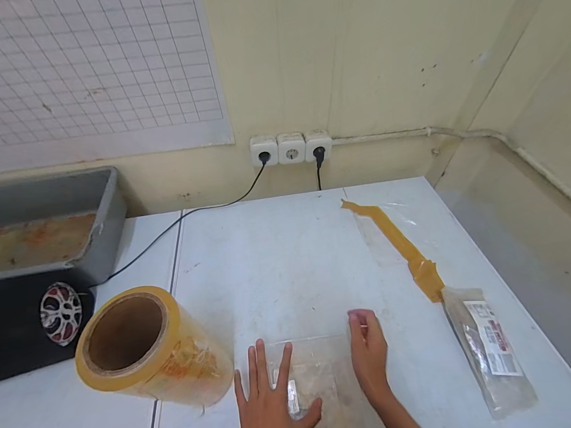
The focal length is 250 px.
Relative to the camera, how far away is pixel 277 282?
0.642m

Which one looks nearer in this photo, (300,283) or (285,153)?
(300,283)

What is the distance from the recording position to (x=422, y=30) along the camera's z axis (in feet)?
2.106

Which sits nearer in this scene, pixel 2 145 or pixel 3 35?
pixel 3 35

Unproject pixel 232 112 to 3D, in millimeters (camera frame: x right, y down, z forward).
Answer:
(-144, -277, 689)

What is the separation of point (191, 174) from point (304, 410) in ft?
2.318

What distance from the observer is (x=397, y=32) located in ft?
2.146

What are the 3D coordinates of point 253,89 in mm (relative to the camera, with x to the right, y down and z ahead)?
(-83, -325, 661)

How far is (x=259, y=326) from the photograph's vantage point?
576 mm

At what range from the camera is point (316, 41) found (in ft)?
1.971

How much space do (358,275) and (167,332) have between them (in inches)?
18.81

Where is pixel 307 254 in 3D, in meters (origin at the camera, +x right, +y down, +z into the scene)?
(0.060, 0.109, 0.686)

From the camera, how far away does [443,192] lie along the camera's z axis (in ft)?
3.776

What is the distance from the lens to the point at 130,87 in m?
0.601

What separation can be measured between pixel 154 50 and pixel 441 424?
0.938 meters

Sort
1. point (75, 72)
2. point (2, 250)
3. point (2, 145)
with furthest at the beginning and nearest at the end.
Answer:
point (2, 250) → point (2, 145) → point (75, 72)

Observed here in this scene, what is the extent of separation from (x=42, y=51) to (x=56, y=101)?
106 mm

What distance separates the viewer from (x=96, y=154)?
2.322 ft

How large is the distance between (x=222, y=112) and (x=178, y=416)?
684 mm

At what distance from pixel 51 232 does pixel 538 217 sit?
1.485m

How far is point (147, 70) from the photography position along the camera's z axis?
583mm

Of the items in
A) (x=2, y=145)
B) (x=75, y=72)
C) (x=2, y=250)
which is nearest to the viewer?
(x=75, y=72)
